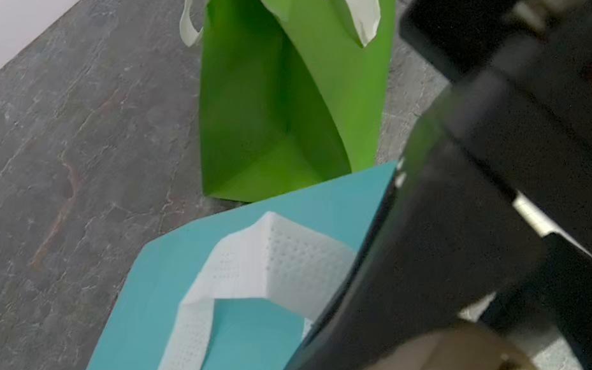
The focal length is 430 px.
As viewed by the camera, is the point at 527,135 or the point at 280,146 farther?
the point at 280,146

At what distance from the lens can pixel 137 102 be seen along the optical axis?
0.458m

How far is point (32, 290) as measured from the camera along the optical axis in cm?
37.1

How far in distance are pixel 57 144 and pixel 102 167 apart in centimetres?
5.8

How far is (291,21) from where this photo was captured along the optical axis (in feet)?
0.722

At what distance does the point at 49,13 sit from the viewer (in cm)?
50.7

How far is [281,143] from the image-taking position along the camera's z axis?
36.6 centimetres

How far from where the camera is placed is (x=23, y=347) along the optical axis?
34.9cm

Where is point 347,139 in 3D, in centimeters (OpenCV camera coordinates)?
(3.4, -2.6, 29.6)

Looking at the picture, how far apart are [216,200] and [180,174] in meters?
0.046

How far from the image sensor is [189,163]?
42.5 centimetres

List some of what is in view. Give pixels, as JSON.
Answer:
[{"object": "green bag", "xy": [291, 72]}]

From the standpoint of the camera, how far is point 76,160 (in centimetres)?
43.0

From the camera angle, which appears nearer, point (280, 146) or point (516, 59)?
point (516, 59)

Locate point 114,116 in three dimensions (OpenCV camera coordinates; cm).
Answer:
(-18.7, -6.3, 45.1)

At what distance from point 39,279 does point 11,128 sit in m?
0.163

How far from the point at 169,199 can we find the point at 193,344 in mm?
274
